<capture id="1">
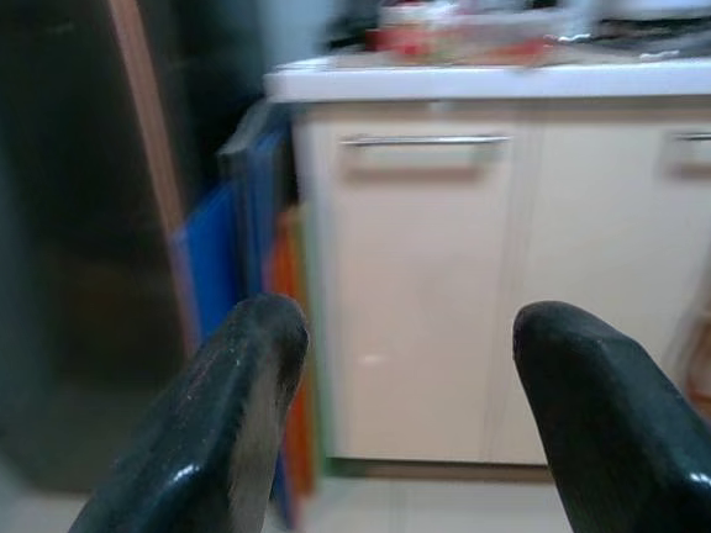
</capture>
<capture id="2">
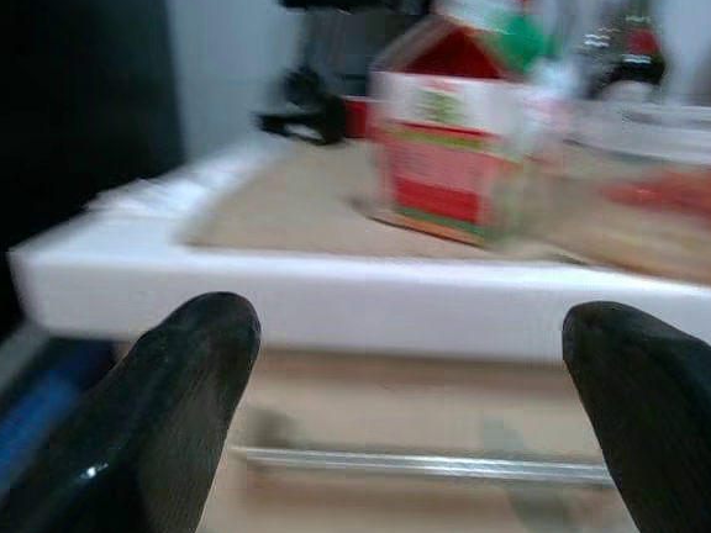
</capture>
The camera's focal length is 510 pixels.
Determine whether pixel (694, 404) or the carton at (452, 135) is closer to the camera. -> pixel (694, 404)
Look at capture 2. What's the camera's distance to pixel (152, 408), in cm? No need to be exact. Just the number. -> 6
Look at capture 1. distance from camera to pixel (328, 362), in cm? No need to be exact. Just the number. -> 87
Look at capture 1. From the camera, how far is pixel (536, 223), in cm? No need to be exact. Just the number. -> 74
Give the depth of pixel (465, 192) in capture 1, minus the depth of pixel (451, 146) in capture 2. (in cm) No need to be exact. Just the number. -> 50
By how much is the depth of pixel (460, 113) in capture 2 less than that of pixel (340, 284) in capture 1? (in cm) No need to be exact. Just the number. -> 59
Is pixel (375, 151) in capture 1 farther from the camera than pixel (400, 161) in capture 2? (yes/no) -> Yes
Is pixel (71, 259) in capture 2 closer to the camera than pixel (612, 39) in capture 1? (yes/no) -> Yes
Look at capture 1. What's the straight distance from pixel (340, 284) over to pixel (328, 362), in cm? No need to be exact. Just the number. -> 15
